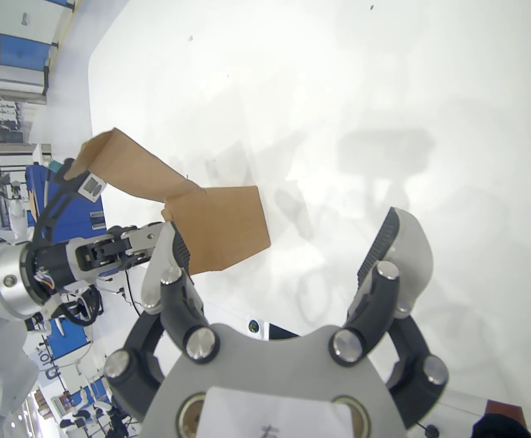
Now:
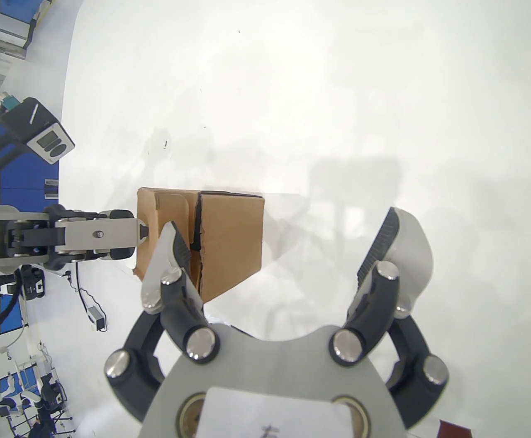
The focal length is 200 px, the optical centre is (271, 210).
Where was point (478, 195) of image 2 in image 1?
[443, 194]
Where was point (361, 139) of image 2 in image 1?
[340, 158]
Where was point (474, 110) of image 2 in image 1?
[431, 120]
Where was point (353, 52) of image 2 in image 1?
[322, 84]
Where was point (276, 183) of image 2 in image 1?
[278, 201]
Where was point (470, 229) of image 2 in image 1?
[441, 224]
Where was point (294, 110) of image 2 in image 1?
[282, 139]
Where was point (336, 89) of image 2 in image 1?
[312, 118]
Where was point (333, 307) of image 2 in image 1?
[340, 298]
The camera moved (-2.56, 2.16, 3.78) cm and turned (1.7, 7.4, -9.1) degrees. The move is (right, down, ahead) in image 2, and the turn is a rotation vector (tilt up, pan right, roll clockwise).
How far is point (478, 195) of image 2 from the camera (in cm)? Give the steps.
In image 1: (443, 194)
Lens distortion: too large to triangulate
Depth: about 12.7 cm
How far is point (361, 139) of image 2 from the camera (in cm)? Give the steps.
In image 1: (340, 158)
Lens distortion: small
Corrected for the turn = (340, 158) rotated by (-1.7, -7.4, 9.1) degrees = (318, 175)
Parallax in x = 318 - 361 = -43 px
Pixels from centre = 318 - 271 = 47 px
Depth = (focal length * move right - pixels from centre * move ahead) / parallax = (200 * (-2.56) - 47 * 3.78) / (-43) = (-512 - 177.66) / (-43) = -689.66 / (-43) = 16.0 cm
